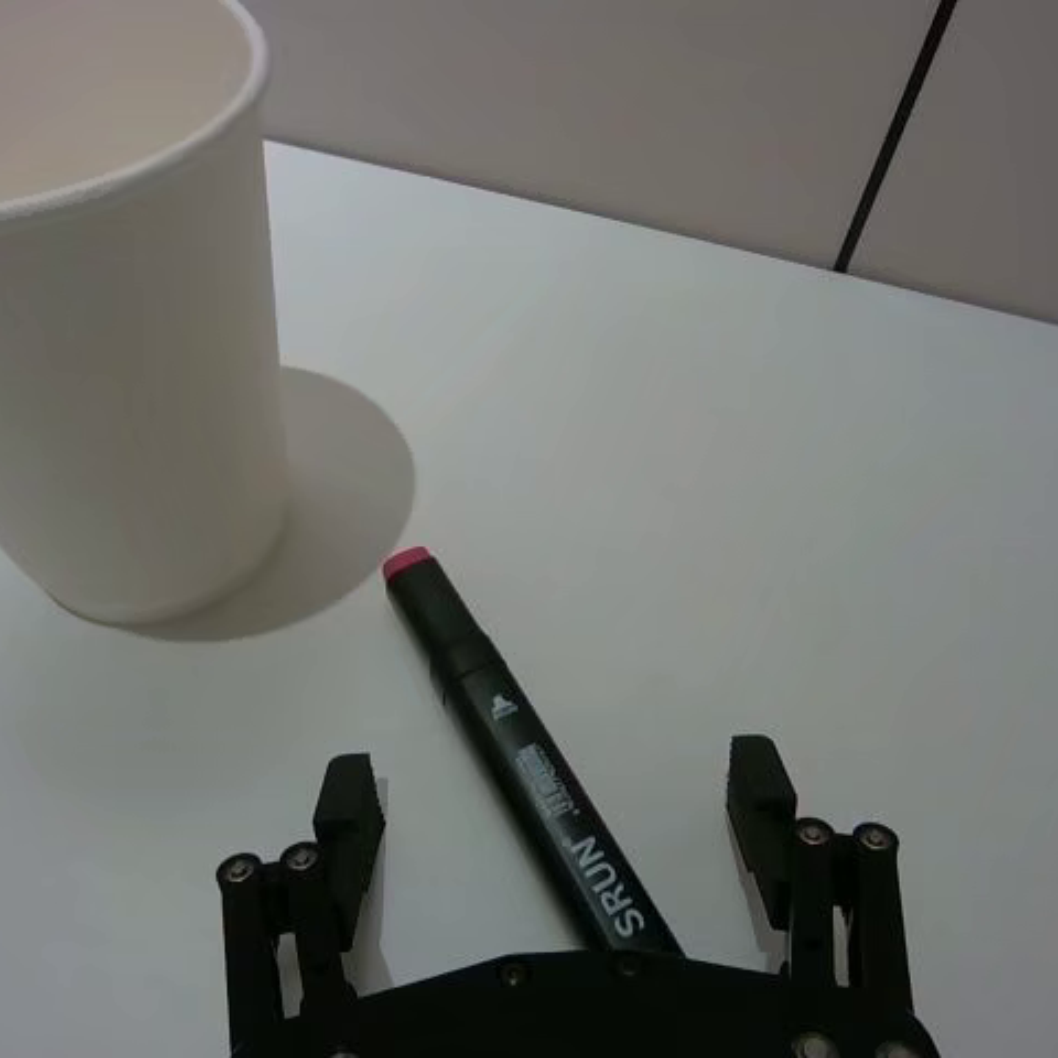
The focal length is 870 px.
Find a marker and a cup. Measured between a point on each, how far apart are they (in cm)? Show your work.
Marker: at (587, 869), depth: about 16.2 cm
Cup: at (54, 314), depth: about 12.2 cm
Difference in the image plane: about 12.2 cm
Depth difference = 16.2 - 12.2 = 4.0 cm
Total distance = sqrt(difference in the image plane^2 + depth difference^2) = sqrt(12.2^2 + 4.0^2) = 12.8 cm
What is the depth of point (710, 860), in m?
0.18
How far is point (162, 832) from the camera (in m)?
0.18
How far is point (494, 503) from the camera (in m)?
0.23
